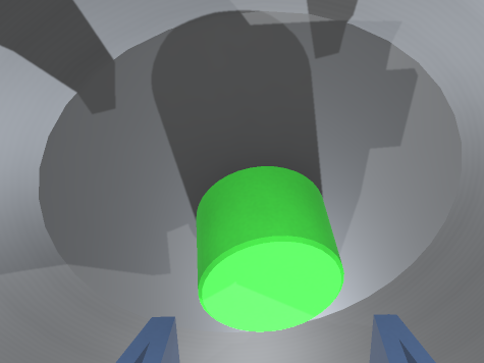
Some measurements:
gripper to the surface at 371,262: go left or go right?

right

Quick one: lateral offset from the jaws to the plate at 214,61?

left: 1.0 centimetres

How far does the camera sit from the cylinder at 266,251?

9.3 centimetres

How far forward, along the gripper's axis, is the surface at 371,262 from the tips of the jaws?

3.3 centimetres

